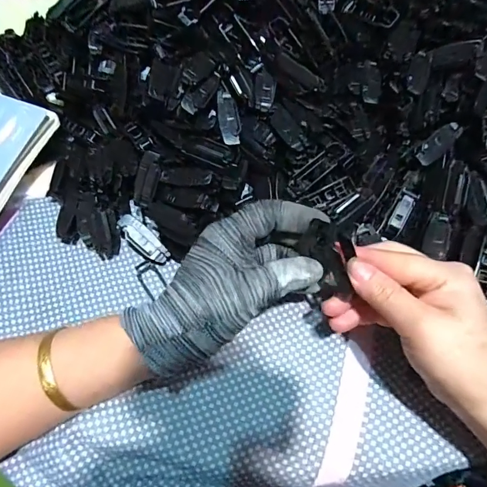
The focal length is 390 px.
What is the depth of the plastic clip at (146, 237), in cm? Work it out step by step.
Edges: (120, 217), (166, 263)
True size ~ 5.3 cm
Size in the image = sqrt((166 - 120)**2 + (263 - 217)**2) = 65 px
Distance = focal length * true size / size in the image = 390 * 5.3 / 65 = 31.8 cm
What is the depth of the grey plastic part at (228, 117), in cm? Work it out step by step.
Edges: (221, 89), (231, 145)
True size ~ 4.7 cm
Size in the image = sqrt((231 - 221)**2 + (145 - 89)**2) = 57 px
Distance = focal length * true size / size in the image = 390 * 4.7 / 57 = 32.2 cm
